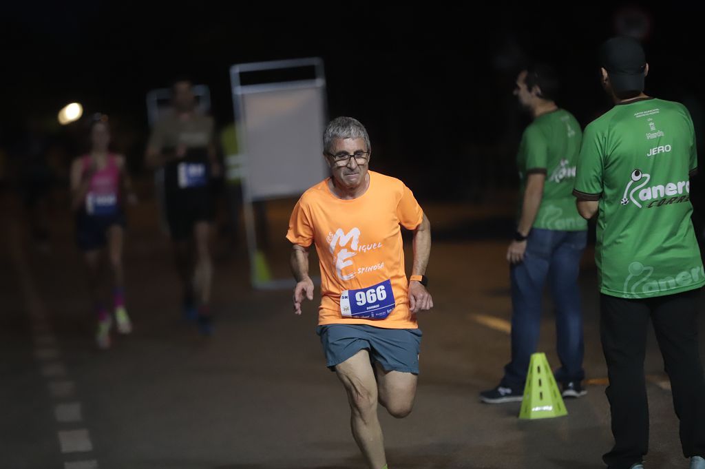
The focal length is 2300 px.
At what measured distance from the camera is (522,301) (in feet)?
47.7

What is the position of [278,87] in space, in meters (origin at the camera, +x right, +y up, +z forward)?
(-0.87, 1.73, 27.09)

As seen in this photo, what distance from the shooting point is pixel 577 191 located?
10578 millimetres

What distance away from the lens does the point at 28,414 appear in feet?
52.7

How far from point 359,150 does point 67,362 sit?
973 cm

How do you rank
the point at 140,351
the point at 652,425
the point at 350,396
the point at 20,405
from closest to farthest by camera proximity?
the point at 350,396 < the point at 652,425 < the point at 20,405 < the point at 140,351

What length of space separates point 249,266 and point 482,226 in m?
7.74

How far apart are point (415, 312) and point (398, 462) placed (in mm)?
1763

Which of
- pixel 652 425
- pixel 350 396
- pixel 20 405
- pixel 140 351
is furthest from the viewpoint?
pixel 140 351

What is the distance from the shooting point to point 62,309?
26.5 meters

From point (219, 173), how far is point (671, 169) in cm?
1272

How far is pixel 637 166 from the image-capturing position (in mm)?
10312

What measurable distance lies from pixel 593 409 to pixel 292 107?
13515mm

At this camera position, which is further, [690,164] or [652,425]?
[652,425]

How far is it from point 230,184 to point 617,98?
1031 inches

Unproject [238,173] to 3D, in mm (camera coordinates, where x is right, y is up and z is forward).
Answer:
(-1628, 866, 32875)

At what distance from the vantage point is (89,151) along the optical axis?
845 inches

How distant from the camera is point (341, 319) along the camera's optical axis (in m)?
10.9

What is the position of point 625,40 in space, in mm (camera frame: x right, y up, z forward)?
(1256, 890, 10586)

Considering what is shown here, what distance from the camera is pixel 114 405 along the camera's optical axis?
53.6ft

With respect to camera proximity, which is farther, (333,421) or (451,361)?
(451,361)

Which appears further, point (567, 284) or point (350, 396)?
point (567, 284)

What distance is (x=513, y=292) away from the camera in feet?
48.1
